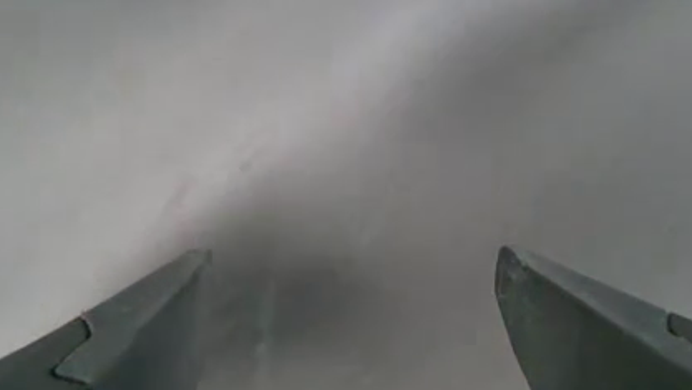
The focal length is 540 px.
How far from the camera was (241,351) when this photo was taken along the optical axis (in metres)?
0.18

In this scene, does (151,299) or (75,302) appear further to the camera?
(75,302)

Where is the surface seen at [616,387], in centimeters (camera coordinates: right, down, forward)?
(3.6, 2.6, 7.5)

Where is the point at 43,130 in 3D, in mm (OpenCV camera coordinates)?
(-105, -22, 178)

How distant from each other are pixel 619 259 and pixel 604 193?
0.03m

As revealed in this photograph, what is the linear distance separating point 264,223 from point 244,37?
6.9cm

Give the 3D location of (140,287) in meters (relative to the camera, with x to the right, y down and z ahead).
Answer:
(-0.033, 0.015, 0.084)

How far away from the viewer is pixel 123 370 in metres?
0.06

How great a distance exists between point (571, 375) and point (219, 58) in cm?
15.5

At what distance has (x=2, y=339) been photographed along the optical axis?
0.557 ft

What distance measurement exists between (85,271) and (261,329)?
6.3cm

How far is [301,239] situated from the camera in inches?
7.60

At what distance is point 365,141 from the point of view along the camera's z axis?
20.1cm

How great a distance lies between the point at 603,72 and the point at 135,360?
218 mm

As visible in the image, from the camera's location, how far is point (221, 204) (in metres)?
0.19

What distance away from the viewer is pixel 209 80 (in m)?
0.19

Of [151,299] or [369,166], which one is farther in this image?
[369,166]

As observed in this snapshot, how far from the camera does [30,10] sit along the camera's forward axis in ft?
0.59

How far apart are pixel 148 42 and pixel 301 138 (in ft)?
0.21

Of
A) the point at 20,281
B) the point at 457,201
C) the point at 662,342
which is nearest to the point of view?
the point at 662,342

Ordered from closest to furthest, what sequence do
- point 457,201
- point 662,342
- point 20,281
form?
point 662,342
point 20,281
point 457,201

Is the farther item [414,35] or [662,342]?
[414,35]

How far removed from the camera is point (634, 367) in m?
0.07
